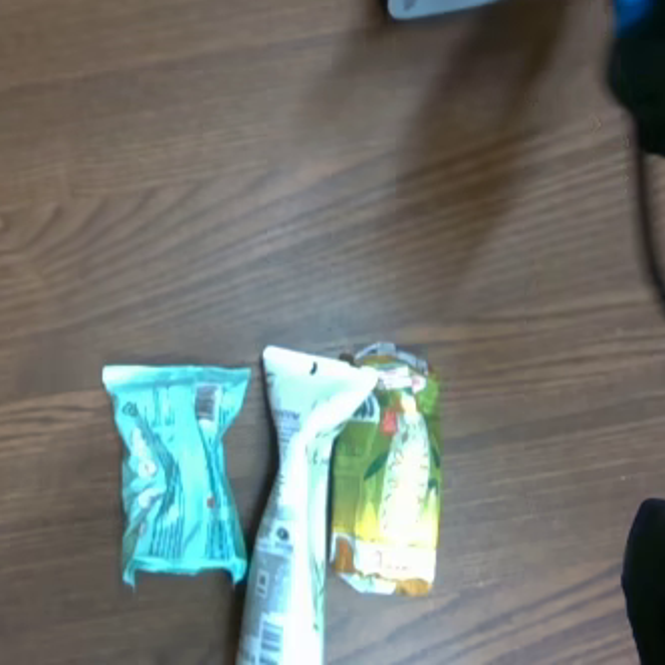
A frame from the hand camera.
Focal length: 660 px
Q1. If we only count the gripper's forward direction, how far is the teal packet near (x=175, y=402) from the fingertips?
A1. around 245 millimetres

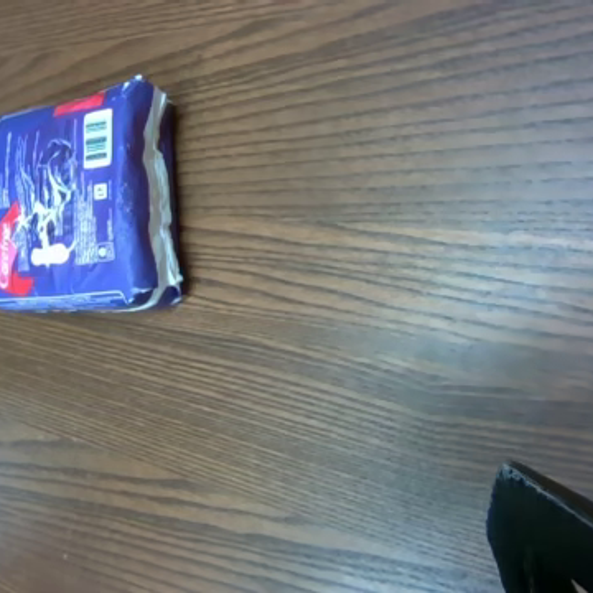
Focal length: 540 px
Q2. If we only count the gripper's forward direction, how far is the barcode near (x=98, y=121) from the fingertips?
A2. around 243 millimetres

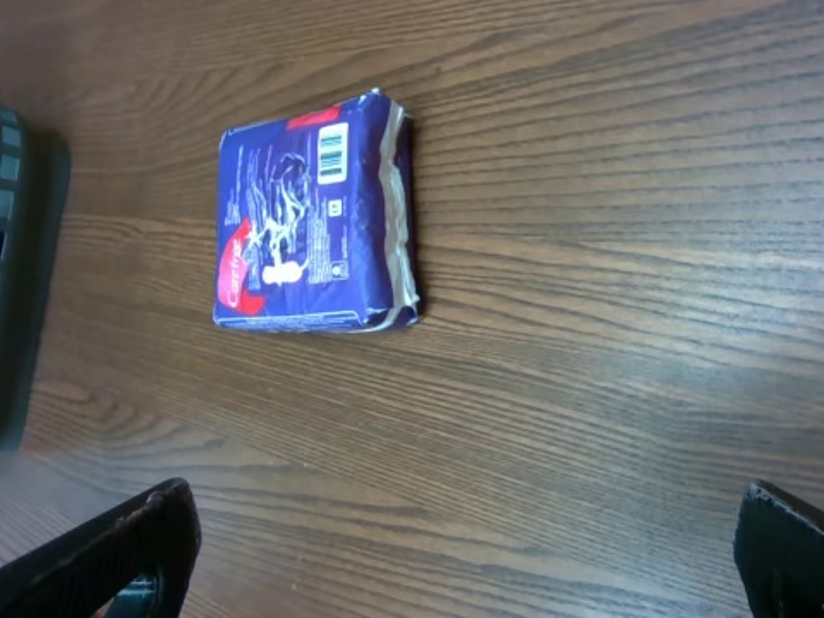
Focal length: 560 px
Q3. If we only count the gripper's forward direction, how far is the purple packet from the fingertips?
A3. around 234 millimetres

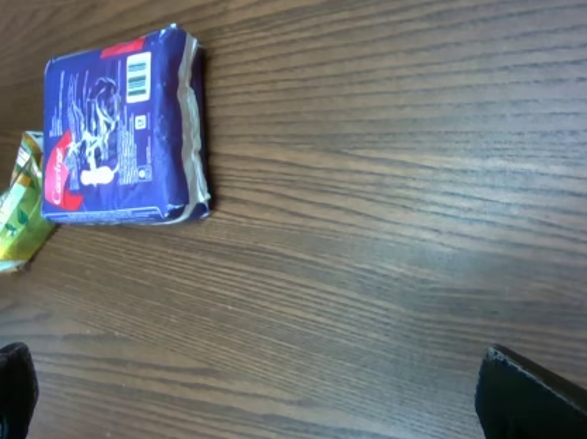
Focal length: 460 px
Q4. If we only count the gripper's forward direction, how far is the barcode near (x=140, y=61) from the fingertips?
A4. around 242 millimetres

